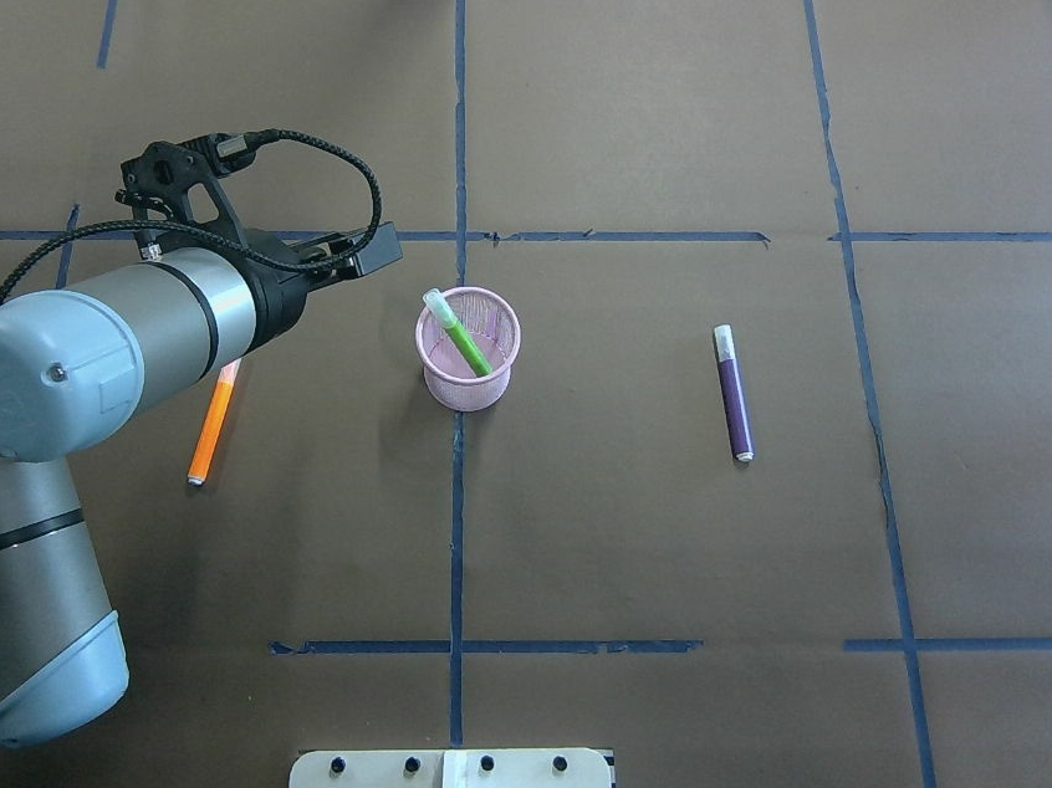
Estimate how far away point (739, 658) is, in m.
0.76
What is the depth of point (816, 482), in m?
0.81
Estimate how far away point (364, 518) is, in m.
0.80
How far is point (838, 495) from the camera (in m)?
0.81
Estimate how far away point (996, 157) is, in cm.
93.6
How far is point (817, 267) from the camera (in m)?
0.89
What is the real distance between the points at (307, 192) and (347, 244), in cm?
37.3
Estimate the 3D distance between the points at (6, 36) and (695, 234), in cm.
79.5
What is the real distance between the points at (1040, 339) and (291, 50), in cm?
84.2
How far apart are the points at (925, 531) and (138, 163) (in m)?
0.73
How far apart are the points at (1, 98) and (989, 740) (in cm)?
114.5
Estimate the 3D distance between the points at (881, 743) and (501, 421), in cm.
42.2
